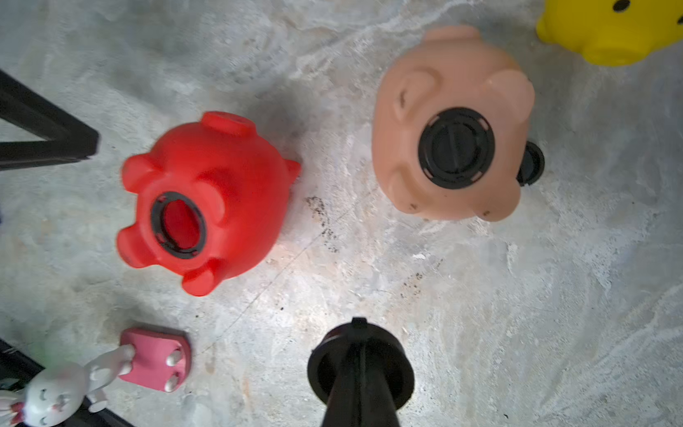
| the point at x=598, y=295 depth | 24 centimetres |
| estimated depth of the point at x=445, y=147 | 16 centimetres |
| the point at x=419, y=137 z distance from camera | 16 centimetres |
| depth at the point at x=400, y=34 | 25 centimetres |
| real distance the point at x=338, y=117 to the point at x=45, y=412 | 33 centimetres |
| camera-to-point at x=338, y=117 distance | 26 centimetres |
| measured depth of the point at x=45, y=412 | 23 centimetres |
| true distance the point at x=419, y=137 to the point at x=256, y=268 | 20 centimetres |
